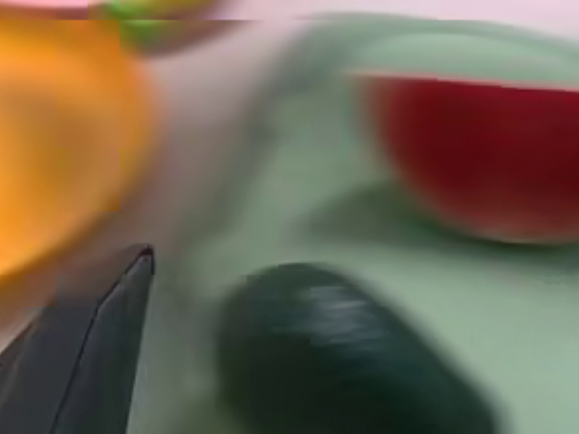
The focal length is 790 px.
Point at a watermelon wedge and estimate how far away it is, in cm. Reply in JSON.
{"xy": [512, 162], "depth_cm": 29.1}
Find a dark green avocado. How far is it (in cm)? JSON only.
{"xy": [325, 373], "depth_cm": 20.3}
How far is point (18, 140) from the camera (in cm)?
33.3
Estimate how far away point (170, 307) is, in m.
0.284
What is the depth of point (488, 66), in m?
0.405
